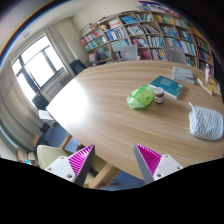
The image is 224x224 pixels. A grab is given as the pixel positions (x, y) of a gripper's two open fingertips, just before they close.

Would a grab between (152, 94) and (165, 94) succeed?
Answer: Yes

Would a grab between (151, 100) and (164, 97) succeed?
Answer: No

